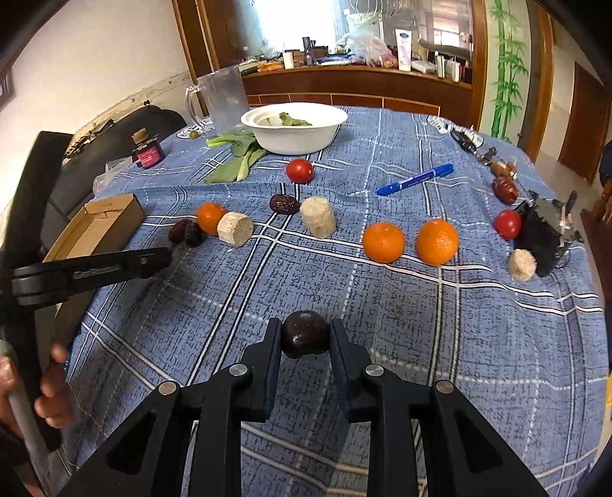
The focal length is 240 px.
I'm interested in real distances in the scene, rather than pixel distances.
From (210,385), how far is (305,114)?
1.279 feet

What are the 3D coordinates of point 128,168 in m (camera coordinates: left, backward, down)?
(0.431, -0.429, -0.238)

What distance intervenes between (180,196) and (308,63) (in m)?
0.937

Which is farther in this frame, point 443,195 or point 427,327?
point 443,195

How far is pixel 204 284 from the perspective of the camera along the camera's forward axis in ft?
0.612

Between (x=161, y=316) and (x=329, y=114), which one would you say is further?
(x=329, y=114)

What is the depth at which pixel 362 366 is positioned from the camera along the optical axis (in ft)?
0.261

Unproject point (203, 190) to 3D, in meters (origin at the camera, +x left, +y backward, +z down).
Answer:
(0.124, -0.267, -0.093)

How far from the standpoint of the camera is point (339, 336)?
0.323 feet

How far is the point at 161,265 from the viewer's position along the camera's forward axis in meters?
0.175

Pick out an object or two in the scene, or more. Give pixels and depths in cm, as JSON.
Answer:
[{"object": "blue pen", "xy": [415, 179], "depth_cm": 23.6}, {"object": "dark round fruit", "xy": [305, 333], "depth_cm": 10.7}]

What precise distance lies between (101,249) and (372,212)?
30.8 centimetres

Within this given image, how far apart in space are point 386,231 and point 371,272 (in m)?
0.033

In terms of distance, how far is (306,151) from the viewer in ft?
0.962

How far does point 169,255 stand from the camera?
7.25 inches

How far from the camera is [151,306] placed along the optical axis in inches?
7.03

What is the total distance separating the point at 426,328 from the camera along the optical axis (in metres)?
0.139
